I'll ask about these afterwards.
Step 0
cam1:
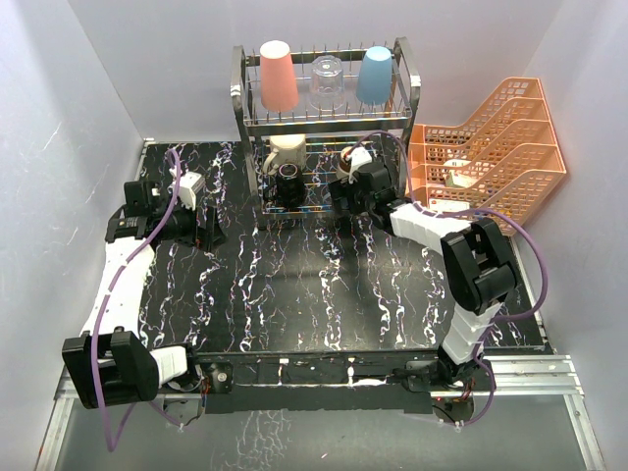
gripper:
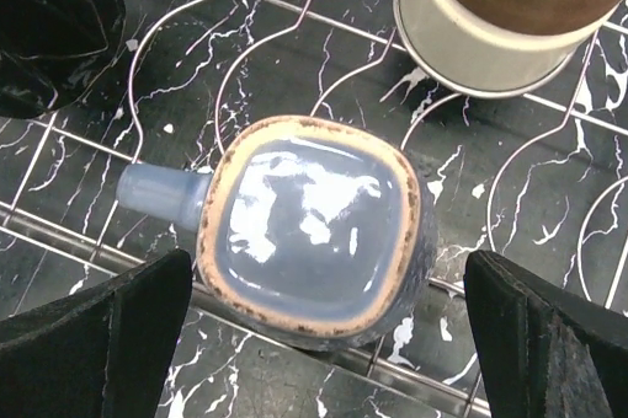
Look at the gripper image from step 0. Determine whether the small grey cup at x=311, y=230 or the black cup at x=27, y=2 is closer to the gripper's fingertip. small grey cup
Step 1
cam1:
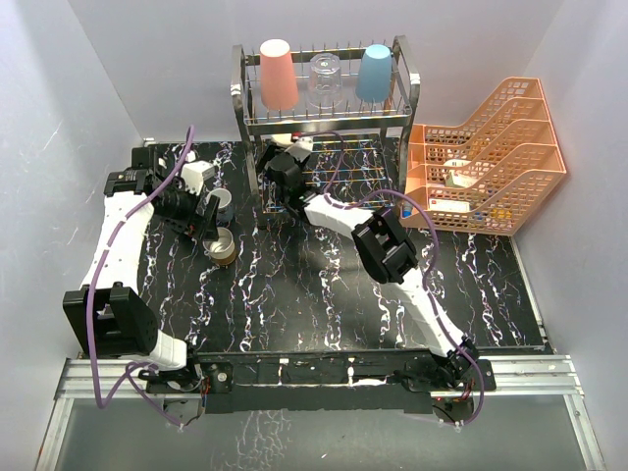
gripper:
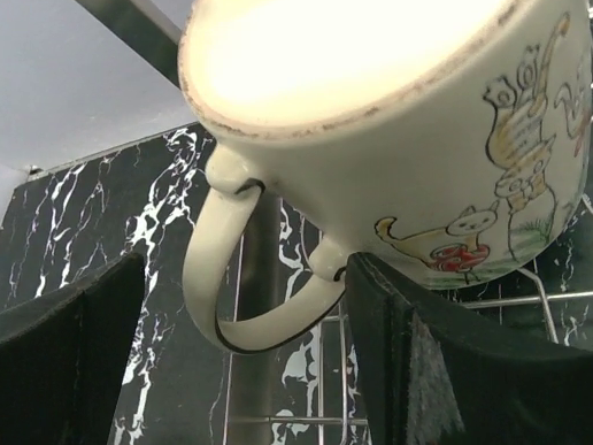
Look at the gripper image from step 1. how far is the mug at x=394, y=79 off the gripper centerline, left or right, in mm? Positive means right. +32
